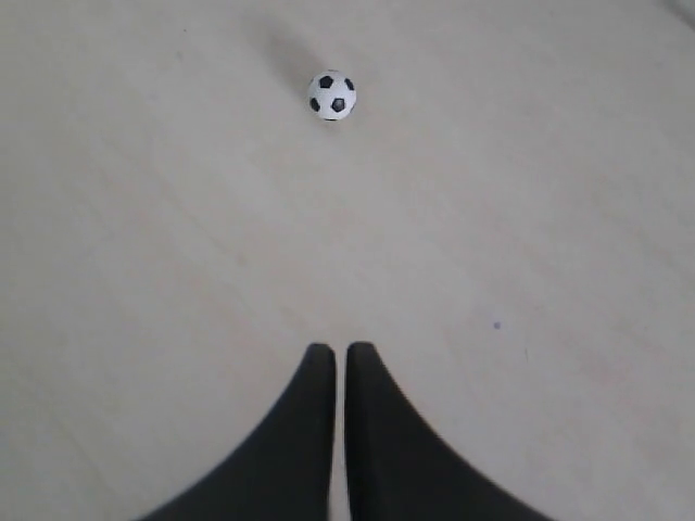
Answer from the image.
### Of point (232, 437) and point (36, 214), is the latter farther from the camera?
yes

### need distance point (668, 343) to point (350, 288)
20.4 centimetres

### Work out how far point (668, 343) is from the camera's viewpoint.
33.9 centimetres

